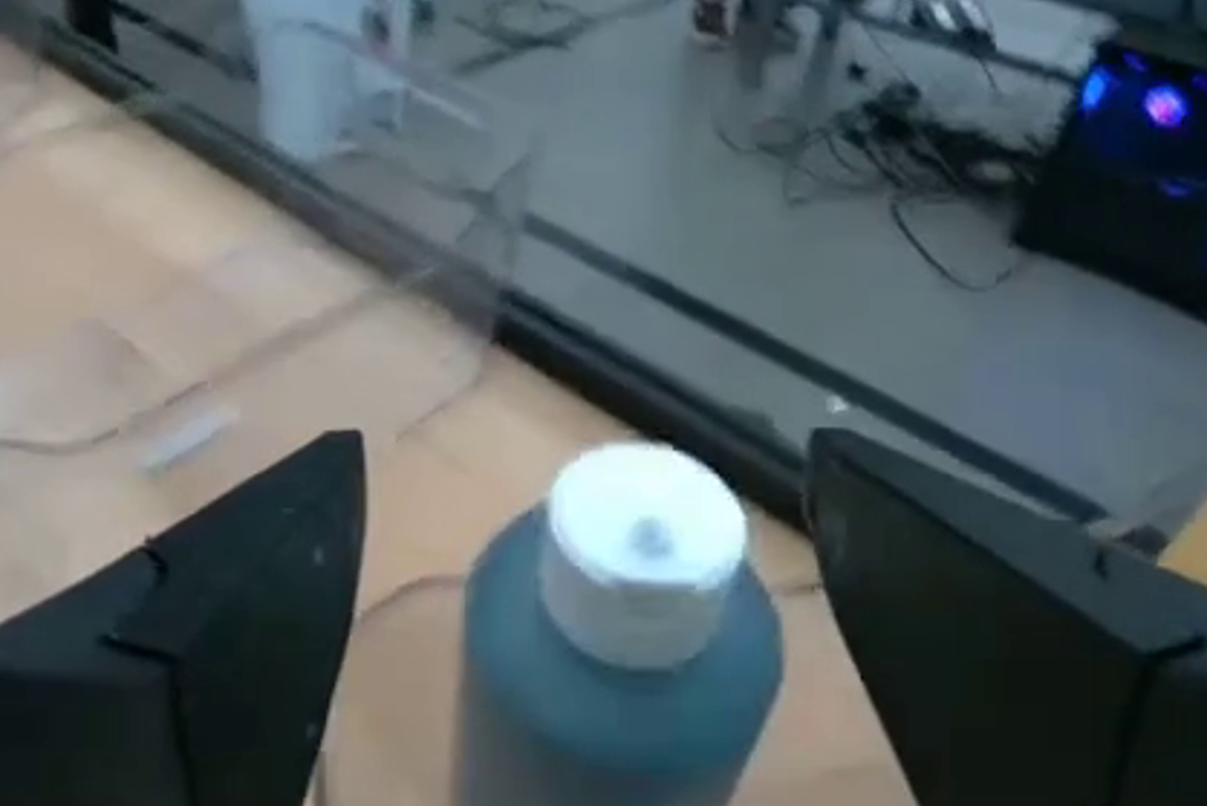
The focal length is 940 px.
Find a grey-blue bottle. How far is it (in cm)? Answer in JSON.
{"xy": [593, 738], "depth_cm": 12.7}
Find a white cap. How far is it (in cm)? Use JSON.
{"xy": [645, 515], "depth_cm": 12.9}
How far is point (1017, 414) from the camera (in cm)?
164.1
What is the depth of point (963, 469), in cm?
153.1
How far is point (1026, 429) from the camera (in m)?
1.615
